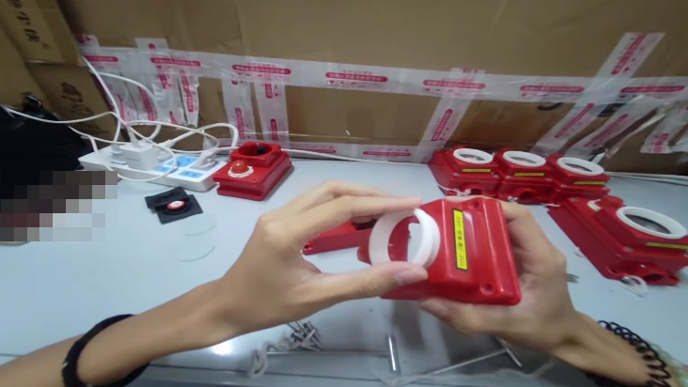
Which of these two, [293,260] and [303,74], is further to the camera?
[303,74]

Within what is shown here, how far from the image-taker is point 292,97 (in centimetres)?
41.7

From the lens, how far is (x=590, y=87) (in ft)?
1.295

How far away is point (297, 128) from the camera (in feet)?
1.559

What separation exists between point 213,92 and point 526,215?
0.446 m

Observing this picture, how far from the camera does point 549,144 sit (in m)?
0.497

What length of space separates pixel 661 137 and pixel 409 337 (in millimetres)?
556

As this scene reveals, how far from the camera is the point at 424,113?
43.3 cm

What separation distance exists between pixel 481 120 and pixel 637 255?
273 millimetres

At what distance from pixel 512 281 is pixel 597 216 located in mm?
299

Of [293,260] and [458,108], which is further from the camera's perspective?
[458,108]

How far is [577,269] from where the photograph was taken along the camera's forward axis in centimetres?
34.5

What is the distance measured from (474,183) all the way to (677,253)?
0.209 metres

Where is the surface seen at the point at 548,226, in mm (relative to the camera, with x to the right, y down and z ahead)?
(265, 54, 410)

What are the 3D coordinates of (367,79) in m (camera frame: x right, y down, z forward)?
(0.031, -0.206, 0.385)

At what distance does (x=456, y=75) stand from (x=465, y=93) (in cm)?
3.6

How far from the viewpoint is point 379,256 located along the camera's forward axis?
0.629ft

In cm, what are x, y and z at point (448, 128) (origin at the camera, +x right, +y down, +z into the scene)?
(16.1, -13.7, 46.0)

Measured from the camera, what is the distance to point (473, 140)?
50.3cm

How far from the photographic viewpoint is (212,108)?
1.469ft
